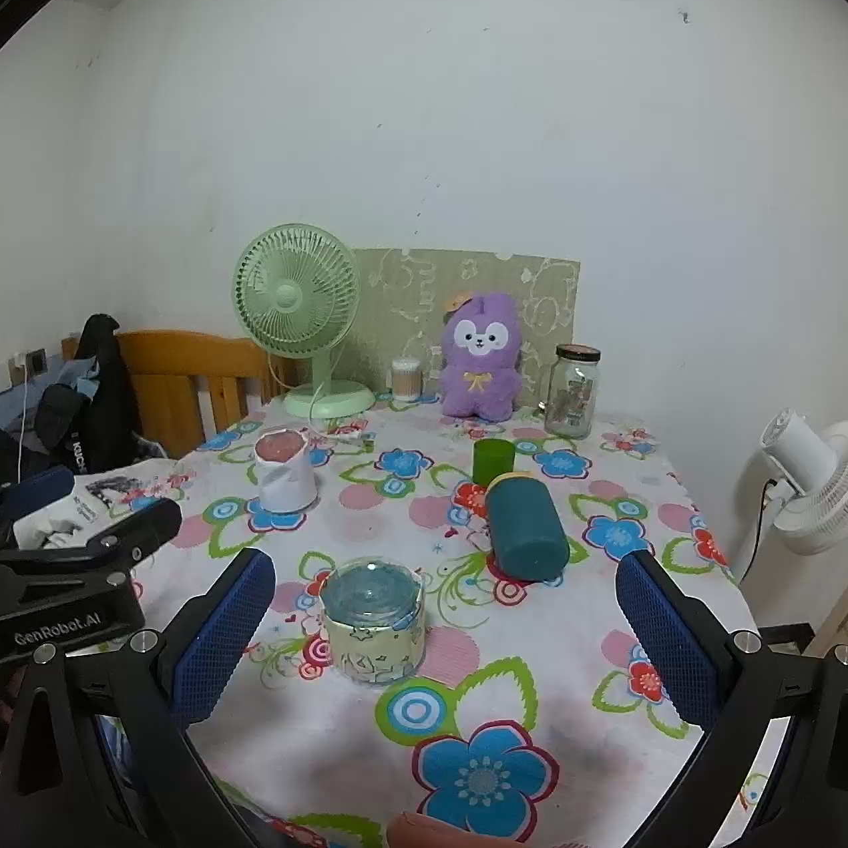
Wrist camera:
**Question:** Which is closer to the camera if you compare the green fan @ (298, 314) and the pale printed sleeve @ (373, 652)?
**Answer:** pale printed sleeve

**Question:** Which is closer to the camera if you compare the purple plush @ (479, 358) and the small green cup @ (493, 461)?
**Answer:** small green cup

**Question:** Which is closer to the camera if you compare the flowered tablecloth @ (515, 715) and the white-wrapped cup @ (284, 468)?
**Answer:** flowered tablecloth

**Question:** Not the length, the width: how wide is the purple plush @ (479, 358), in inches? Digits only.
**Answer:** 5.2

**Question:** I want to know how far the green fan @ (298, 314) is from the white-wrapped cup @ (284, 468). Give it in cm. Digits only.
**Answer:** 28.6

